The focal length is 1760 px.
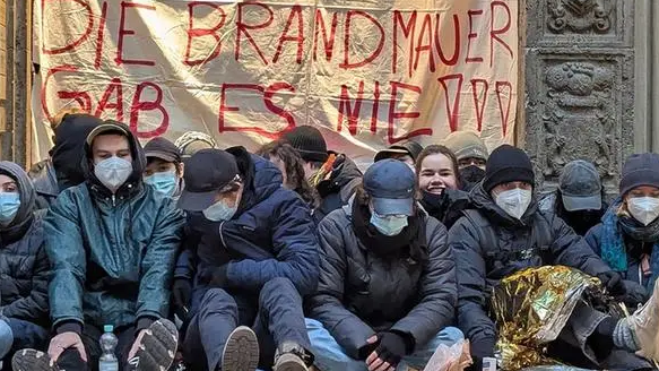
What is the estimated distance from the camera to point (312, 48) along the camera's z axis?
11.6 metres

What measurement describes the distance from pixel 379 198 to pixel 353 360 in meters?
0.83

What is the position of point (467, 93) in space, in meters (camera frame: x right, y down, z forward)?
(0.90, -0.61, 11.58)

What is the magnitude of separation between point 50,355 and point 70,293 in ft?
1.55

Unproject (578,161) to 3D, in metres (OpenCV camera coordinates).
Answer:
(1.35, -0.13, 9.67)

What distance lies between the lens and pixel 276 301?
327 inches

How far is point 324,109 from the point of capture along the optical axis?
457 inches

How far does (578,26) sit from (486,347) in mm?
3272

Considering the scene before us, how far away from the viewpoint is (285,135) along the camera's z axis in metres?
10.6

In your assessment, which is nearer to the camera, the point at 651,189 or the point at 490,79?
the point at 651,189

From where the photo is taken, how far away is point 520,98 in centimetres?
1128

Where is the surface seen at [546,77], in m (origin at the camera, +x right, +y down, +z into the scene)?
(1.36, -0.68, 11.09)

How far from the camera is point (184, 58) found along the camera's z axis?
1148 cm

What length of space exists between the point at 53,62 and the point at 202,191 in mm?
3266

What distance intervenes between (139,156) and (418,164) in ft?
5.53

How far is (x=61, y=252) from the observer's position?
8694 millimetres

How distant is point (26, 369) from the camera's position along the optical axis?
792cm

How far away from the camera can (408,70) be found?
11.6 metres

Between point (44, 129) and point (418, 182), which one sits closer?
point (418, 182)

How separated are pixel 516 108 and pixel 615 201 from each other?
1.81 metres

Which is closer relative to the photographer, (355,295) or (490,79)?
(355,295)
